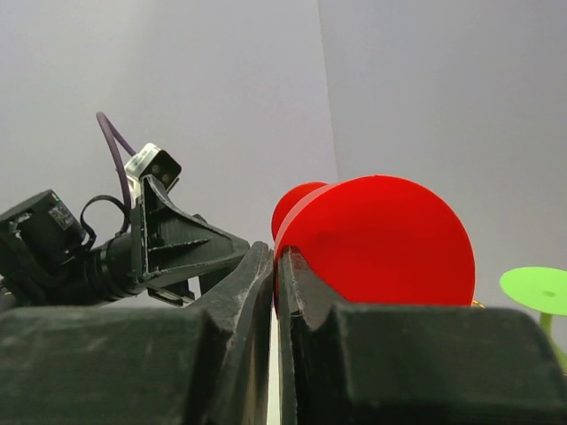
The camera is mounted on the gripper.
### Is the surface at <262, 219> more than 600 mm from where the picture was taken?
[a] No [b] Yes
[b] Yes

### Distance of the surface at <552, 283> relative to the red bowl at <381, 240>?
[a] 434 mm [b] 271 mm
[b] 271 mm

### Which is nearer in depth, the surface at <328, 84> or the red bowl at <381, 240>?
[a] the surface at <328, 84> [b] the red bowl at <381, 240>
[b] the red bowl at <381, 240>

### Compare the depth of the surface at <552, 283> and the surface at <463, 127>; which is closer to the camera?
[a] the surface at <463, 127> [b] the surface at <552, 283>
[b] the surface at <552, 283>

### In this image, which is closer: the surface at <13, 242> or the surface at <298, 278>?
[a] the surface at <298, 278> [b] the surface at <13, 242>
[a] the surface at <298, 278>

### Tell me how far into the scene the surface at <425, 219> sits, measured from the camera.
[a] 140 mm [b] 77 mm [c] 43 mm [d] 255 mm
[a] 140 mm

